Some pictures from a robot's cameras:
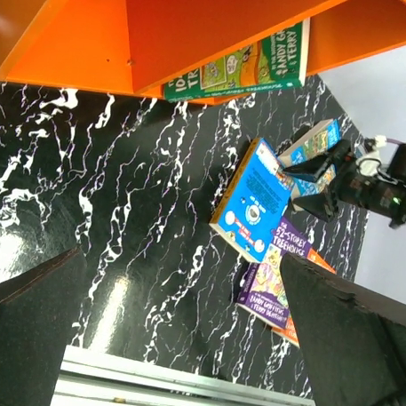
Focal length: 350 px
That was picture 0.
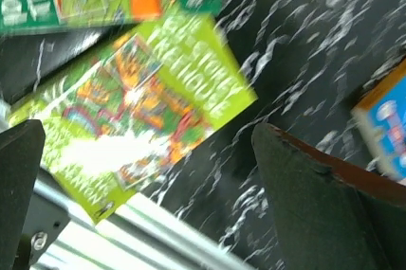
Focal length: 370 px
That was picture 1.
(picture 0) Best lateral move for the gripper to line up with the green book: right.
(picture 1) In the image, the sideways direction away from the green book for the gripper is right.
